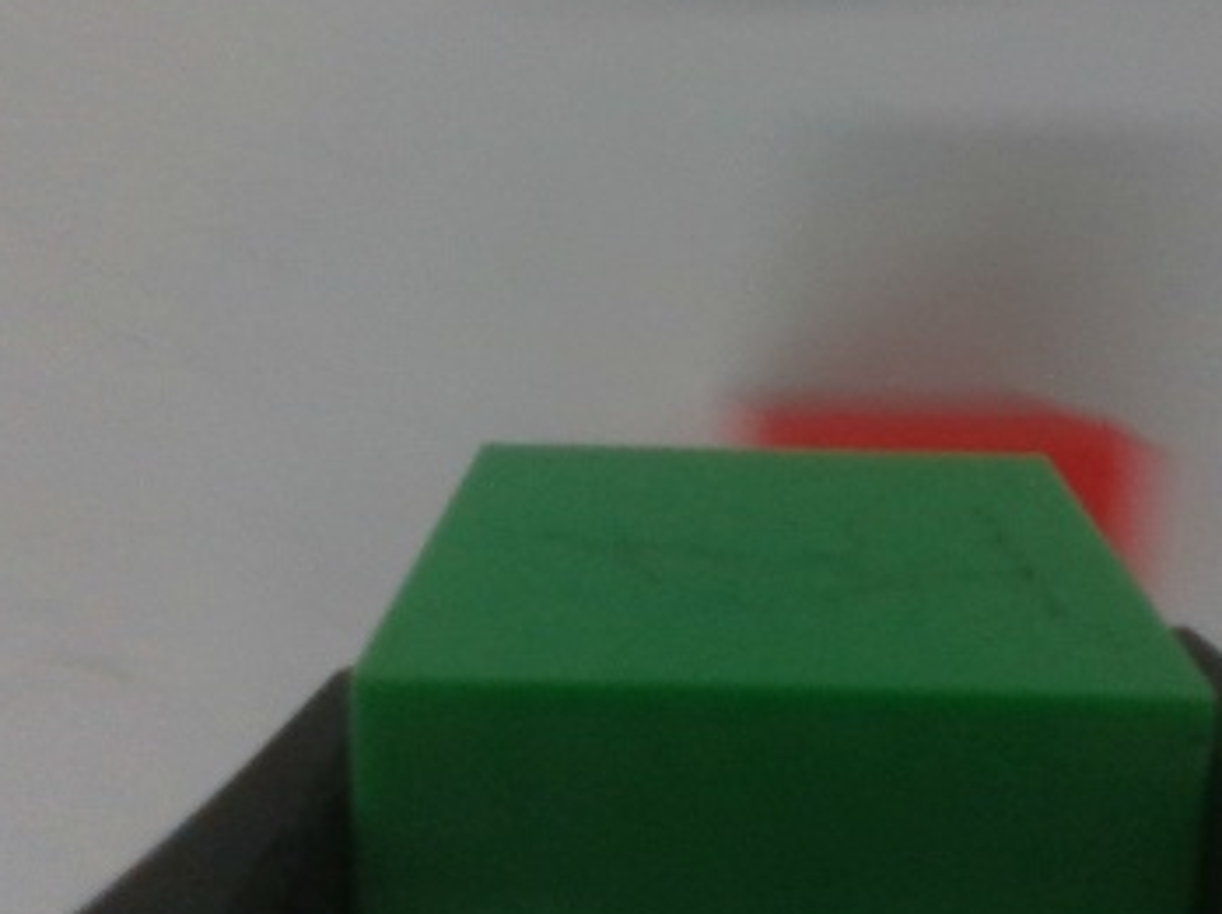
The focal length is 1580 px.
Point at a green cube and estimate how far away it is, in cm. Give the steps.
Position in the image: (782, 705)
Edge pixels: (355, 719), (1213, 719)
Span in pixels = 1213 - 355 = 858 px
Real span ~ 5.4 cm
Depth = focal length * real span / span in pixels = 1580 * 5.4 / 858 = 9.9 cm
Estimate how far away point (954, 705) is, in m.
0.11
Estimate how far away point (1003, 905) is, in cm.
11.1
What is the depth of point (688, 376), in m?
0.25
